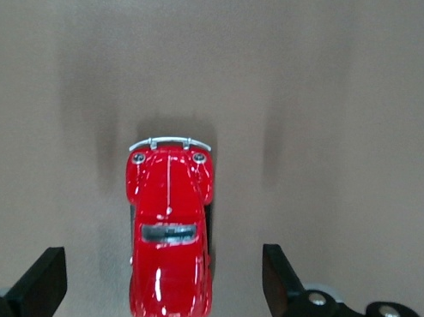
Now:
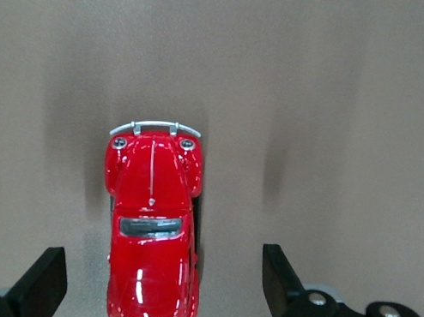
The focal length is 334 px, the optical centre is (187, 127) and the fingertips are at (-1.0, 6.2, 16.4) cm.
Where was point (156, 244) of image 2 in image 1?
[174, 248]
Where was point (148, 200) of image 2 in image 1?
[166, 209]
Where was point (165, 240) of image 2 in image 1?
[181, 244]
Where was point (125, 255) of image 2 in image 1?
[146, 258]
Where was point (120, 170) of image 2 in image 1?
[140, 182]
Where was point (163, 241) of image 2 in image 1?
[180, 245]
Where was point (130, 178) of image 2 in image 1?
[149, 189]
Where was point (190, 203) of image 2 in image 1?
[202, 210]
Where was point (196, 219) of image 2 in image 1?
[208, 223]
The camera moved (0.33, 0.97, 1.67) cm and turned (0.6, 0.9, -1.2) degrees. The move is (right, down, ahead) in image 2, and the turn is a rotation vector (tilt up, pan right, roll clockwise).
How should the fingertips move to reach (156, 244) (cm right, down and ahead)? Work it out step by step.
Same point in image 1: (174, 248)
Lens distortion: small
Corrected for the turn = (174, 248) rotated by (-0.6, -0.9, 1.2) degrees = (166, 252)
Shift in x = 166 - 156 = 10 px
Pixels from centre = 166 - 187 = -21 px
Depth = (focal length × move right - pixels from centre × move ahead) / shift = (334 × 0.33 - (-21) × 1.67) / 10 = (110.22 - (-35.07)) / 10 = 145.29 / 10 = 14.5 cm
Right of the camera = (x - centre x) × depth / focal length = (156 - 187) × 14.5 / 334 = -1.3 cm
Down from the camera = (y - centre y) × depth / focal length = (244 - 127) × 14.5 / 334 = 5.1 cm
From the fingertips = (right, down, depth) - fingertips = (-1.3, 5.1, 14.5) - (-1.0, 6.2, 16.4) = (-0.3, -1.1, -1.9) cm
Between the fingers? maybe
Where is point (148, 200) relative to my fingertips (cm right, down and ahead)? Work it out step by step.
Same point in image 1: (166, 209)
Lens distortion: small
Corrected for the turn = (166, 209) rotated by (-0.6, -0.9, 1.2) degrees = (159, 212)
Shift in y = 212 - 200 = 12 px
Pixels from centre = 212 - 127 = 85 px
Depth = (focal length × move down - pixels from centre × move ahead) / shift = (334 × 0.97 - 85 × 1.67) / 12 = (323.98 - 141.95) / 12 = 182.03 / 12 = 15.2 cm
Right of the camera = (x - centre x) × depth / focal length = (148 - 187) × 15.2 / 334 = -1.8 cm
Down from the camera = (y - centre y) × depth / focal length = (200 - 127) × 15.2 / 334 = 3.3 cm
From the fingertips = (right, down, depth) - fingertips = (-1.8, 3.3, 15.2) - (-1.0, 6.2, 16.4) = (-0.8, -2.9, -1.2) cm
Between the fingers? no
